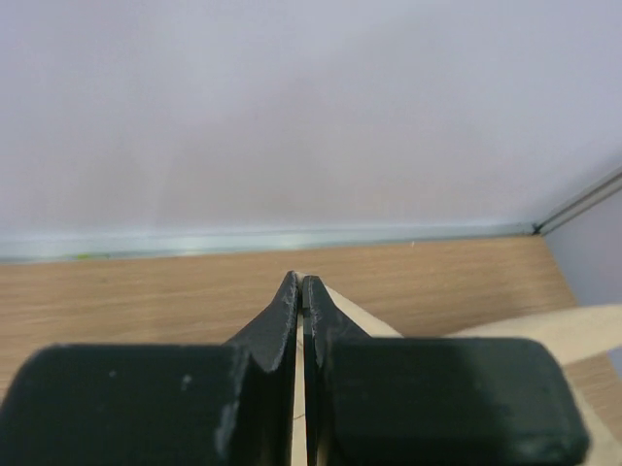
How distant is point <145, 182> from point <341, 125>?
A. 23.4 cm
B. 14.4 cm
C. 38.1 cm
A.
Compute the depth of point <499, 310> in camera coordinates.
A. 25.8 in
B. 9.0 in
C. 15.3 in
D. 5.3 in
A.
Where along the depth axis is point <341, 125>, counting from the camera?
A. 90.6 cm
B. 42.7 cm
B.
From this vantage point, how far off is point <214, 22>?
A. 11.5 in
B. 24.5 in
A.
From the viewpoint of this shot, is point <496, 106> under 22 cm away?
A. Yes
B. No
B.
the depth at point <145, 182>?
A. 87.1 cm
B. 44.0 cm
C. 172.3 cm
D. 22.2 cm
B.
